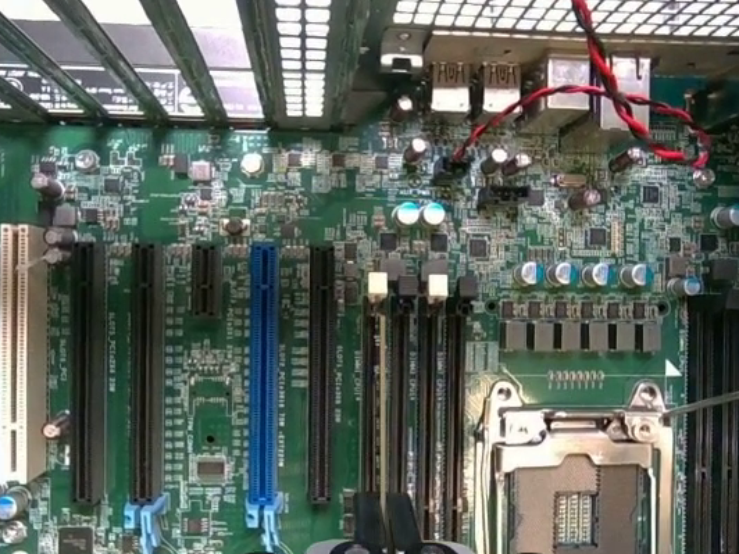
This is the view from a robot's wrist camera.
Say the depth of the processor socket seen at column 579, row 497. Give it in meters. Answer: 0.204
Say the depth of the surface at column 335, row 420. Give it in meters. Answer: 0.197
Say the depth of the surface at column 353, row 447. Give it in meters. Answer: 0.198
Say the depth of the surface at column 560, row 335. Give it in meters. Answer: 0.204
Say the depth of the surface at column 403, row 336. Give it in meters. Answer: 0.200
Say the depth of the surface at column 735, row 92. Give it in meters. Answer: 0.198
